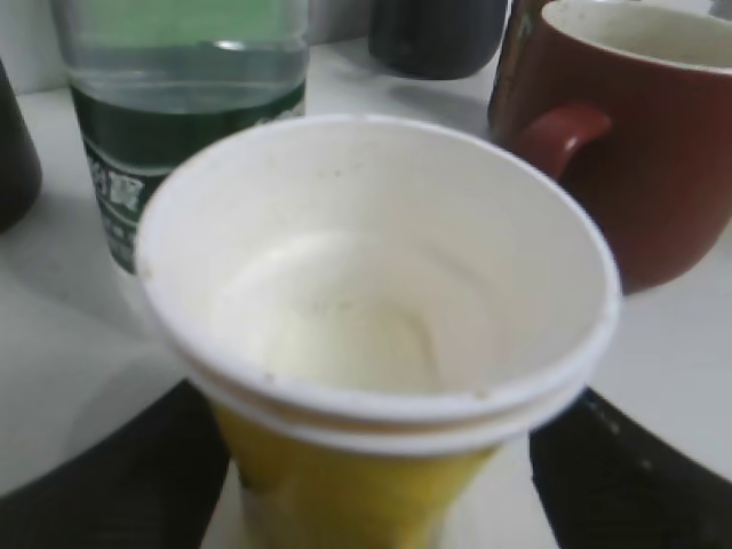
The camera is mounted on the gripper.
Can you tell me whether point (617, 188) or point (341, 410) is closer to the camera? Reply in plain English.
Point (341, 410).

Can you tell me whether point (694, 255) or point (288, 169) is closer to the camera? Reply in plain English.
Point (288, 169).

Can you tell me whether point (319, 187) or point (515, 487) is closer to the camera? Reply in plain English.
Point (319, 187).

How far off is point (638, 343) from whoever took this picture? Use inches. A rough figure will do. Reply in plain English.
7 inches, roughly.

Point (319, 187) and point (638, 343): distance? Use inches. A rough figure will do. Reply in plain English.
My estimate is 5 inches.

How far is point (341, 410) from point (288, 169)? Use inches. A rough figure will do. Reply in plain English.
Somewhere around 2 inches.

